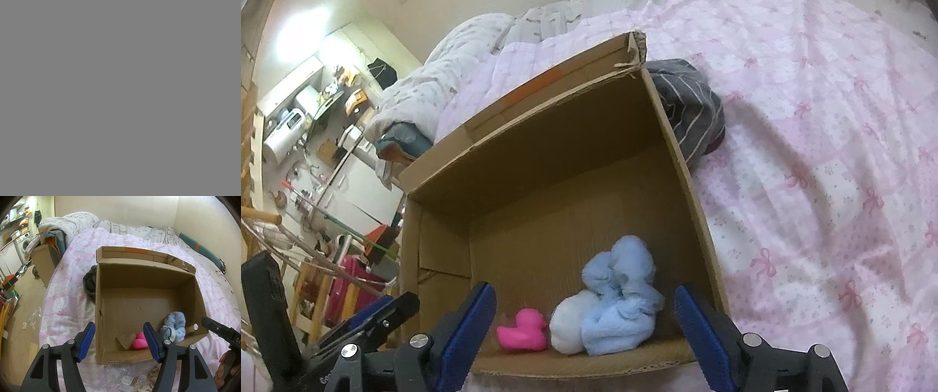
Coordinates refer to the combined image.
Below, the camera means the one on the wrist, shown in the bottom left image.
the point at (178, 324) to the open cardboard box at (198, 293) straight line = 0.115 m
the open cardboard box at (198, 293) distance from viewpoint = 0.208 m
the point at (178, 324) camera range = 0.218 m
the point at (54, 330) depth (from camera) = 0.199 m
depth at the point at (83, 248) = 0.426 m
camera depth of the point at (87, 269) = 0.379 m
